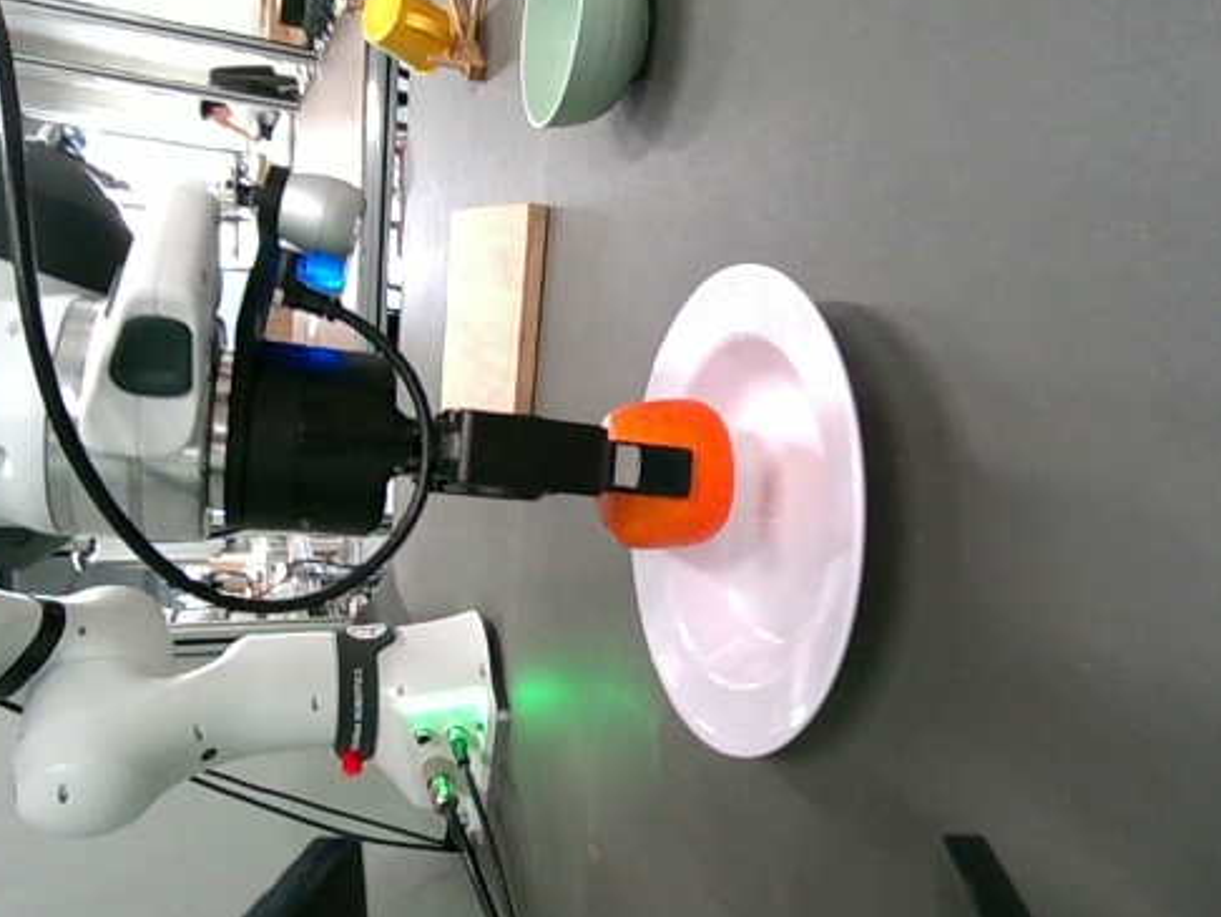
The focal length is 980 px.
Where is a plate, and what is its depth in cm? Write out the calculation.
Pixel: (747, 611)
Endpoints: (733, 754), (770, 270)
Size in pixels = √((770 − 733)² + (754 − 270)²) = 485 px
Actual size ≈ 20.9 cm
Depth = focal length × actual size ÷ size in pixels = 980 × 20.9 ÷ 485 = 42.2 cm
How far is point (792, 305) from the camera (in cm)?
38.5
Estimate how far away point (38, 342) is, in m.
0.294
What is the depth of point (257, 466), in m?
0.337
